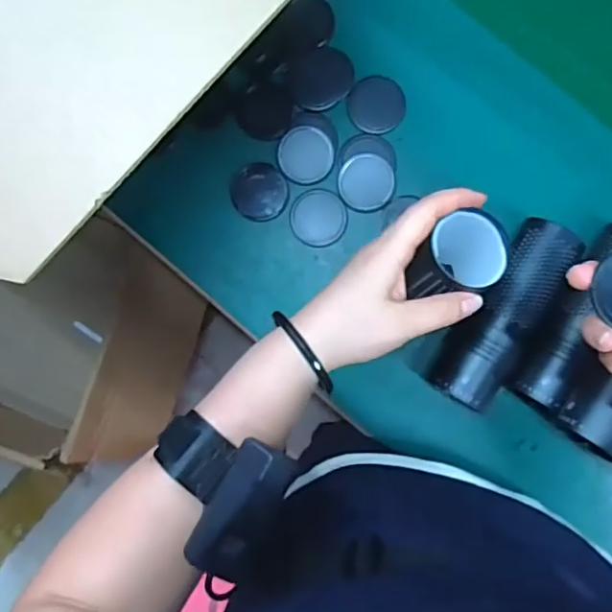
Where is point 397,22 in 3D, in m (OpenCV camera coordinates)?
(0.084, -0.261, 0.543)

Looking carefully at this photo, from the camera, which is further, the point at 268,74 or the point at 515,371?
the point at 268,74

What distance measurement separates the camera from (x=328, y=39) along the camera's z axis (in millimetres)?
544

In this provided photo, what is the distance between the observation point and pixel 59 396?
1201 millimetres

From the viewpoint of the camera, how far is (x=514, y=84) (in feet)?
1.778

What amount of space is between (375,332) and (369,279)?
3.2 cm

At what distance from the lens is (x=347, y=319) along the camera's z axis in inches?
13.76

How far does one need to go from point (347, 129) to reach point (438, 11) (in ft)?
0.457

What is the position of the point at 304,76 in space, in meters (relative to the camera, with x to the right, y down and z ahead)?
(-0.001, -0.210, 0.539)

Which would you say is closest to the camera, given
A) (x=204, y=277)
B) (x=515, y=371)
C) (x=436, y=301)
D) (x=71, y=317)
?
(x=436, y=301)

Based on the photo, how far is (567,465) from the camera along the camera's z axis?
1.715 ft

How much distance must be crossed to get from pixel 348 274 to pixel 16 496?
1145 millimetres

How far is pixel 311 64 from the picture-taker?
21.19 inches

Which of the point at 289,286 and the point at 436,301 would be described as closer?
the point at 436,301

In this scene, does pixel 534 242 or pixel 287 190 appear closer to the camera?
pixel 534 242

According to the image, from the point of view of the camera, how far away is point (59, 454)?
0.893 meters

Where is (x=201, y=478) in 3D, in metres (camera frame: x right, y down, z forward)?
(-0.057, 0.095, 0.325)

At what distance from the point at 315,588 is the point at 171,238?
1.048 ft

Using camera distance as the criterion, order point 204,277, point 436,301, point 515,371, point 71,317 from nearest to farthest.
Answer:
point 436,301 < point 515,371 < point 204,277 < point 71,317

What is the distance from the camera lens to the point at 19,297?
3.736 feet

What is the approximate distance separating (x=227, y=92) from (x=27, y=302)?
799 millimetres

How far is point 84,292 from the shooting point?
1.209 meters

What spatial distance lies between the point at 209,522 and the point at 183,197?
1.024ft
